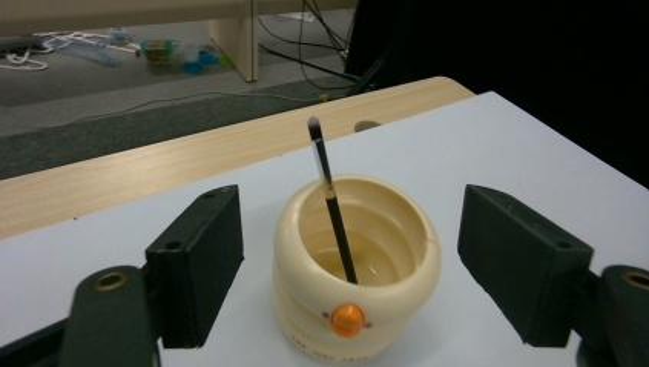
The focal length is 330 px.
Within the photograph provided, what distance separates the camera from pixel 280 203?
0.327 m

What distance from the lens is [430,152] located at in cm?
41.8

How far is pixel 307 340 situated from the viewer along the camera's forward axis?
214mm

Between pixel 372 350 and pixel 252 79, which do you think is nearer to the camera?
pixel 372 350

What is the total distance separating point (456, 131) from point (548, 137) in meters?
0.140

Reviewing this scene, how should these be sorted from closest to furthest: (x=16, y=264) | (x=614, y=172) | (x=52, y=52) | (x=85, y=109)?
(x=16, y=264), (x=614, y=172), (x=85, y=109), (x=52, y=52)

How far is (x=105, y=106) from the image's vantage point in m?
1.420

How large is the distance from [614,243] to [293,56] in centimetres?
189.6

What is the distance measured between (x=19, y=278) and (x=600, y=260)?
50.8cm

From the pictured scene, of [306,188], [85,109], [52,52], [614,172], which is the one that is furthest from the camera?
[52,52]

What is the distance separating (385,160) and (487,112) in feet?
0.706

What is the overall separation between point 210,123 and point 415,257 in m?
1.383

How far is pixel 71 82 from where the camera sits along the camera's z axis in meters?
1.504

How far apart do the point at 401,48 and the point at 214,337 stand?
129.7cm

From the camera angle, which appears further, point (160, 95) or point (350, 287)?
point (160, 95)

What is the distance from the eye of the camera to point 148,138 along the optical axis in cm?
132.6

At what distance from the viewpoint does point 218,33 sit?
1827 millimetres

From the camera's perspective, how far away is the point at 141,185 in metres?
0.345

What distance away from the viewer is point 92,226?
281mm

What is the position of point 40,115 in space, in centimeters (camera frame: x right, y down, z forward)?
(-113.4, -27.0, 132.3)

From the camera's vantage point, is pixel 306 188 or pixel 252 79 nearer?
pixel 306 188

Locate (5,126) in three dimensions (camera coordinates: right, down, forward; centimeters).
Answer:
(-120.4, -21.4, 125.3)

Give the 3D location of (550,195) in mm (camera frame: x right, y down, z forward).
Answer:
(265, 14, 388)
